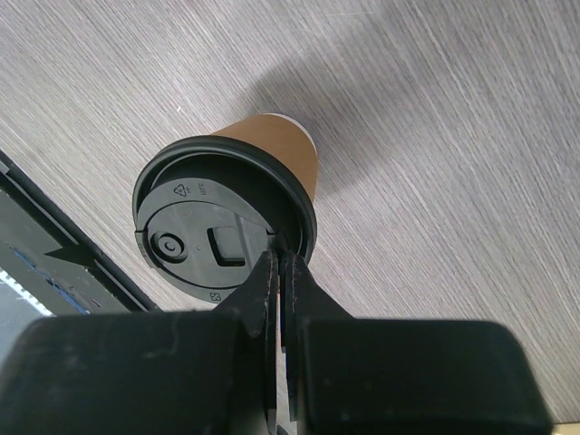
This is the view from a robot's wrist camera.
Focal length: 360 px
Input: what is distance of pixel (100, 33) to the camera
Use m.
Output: 0.233 m
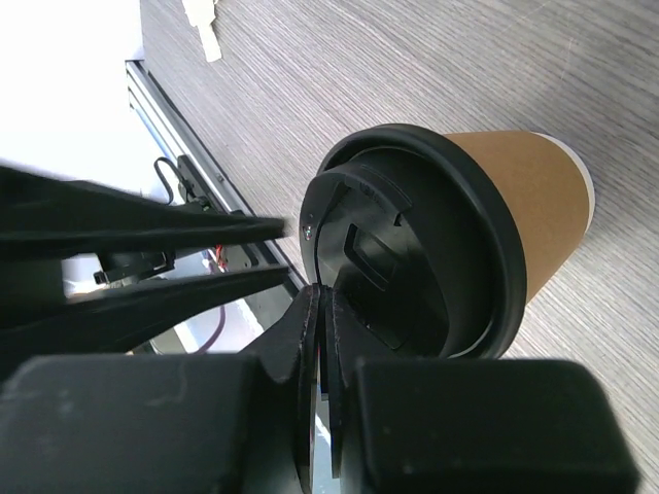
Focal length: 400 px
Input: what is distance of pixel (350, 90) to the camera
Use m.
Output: 0.256 m
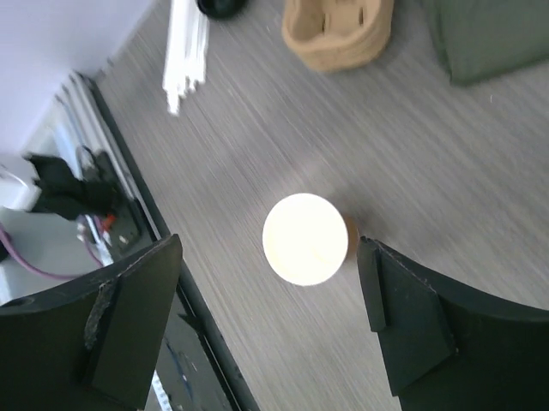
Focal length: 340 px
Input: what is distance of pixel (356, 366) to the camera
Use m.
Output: 0.381 m
